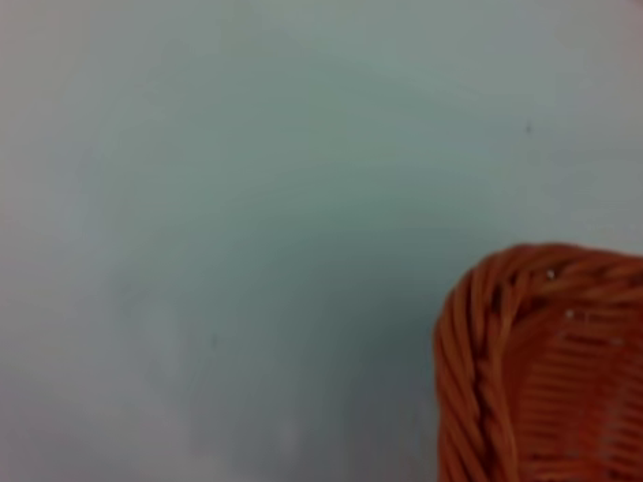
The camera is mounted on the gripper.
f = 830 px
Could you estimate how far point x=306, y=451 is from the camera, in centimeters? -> About 25.6 cm.
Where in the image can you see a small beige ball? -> I can't answer that: there isn't a small beige ball in the photo.
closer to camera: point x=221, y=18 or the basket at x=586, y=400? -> It looks like the basket at x=586, y=400 is nearer.
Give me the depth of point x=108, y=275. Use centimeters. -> Approximately 27.6 cm.
